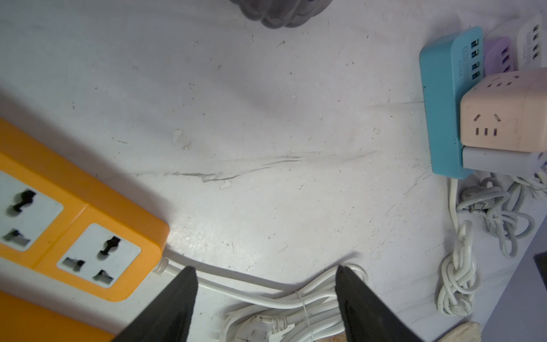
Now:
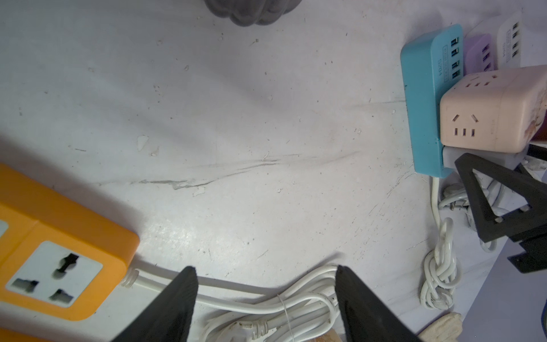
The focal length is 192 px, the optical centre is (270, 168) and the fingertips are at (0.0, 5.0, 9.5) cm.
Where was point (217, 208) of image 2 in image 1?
[241, 201]
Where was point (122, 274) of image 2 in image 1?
[157, 259]
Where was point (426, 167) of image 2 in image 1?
[445, 168]
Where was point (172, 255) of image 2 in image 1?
[198, 246]
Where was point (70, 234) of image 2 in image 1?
[114, 219]
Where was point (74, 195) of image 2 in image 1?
[114, 184]
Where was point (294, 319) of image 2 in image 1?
[312, 316]
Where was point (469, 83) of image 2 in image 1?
[491, 83]
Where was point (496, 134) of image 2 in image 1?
[520, 133]
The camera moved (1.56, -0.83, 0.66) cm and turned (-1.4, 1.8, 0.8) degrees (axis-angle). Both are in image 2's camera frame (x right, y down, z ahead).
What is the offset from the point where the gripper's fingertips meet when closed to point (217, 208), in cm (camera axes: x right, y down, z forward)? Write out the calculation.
Match in image 1: (241, 201)
Lens distortion: small
Corrected for the turn = (241, 201) rotated by (1.4, -1.8, -0.8) degrees = (235, 197)
Disparity in x = 235 - 217 = 18 px
Pixels from centre = 235 - 270 = -35 px
Depth = (focal length · move right - pixels from centre · move ahead) / disparity = (192 · 1.56 - (-35) · 0.66) / 18 = (299.52 - (-23.1)) / 18 = 322.62 / 18 = 17.9 cm
Right of the camera ≈ -5.0 cm
Down from the camera ≈ 3.4 cm
Offset = (right, down, depth) - fingertips = (-5.0, 3.4, 17.9) - (0.0, 5.0, 9.5) = (-5.0, -1.6, 8.4) cm
Between the fingers? no
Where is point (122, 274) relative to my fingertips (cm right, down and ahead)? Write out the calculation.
Match in image 1: (157, 259)
Lens distortion: small
Corrected for the turn = (157, 259) rotated by (1.4, -1.8, -0.8) degrees = (151, 257)
Disparity in x = 151 - 122 = 29 px
Pixels from centre = 151 - 270 = -119 px
Depth = (focal length · move right - pixels from centre · move ahead) / disparity = (192 · 1.56 - (-119) · 0.66) / 29 = (299.52 - (-78.54)) / 29 = 378.06 / 29 = 13.0 cm
Right of the camera ≈ -10.1 cm
Down from the camera ≈ 6.7 cm
Offset = (right, down, depth) - fingertips = (-10.1, 6.7, 13.0) - (0.0, 5.0, 9.5) = (-10.1, 1.7, 3.5) cm
Between the fingers? no
